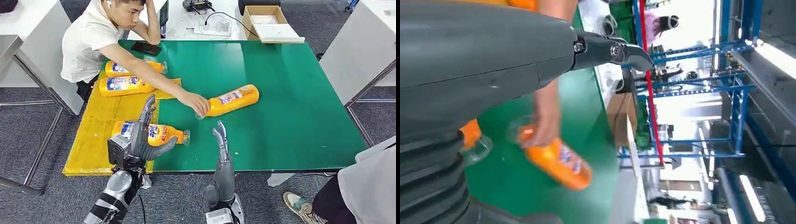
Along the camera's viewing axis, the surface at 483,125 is 34 centimeters out.
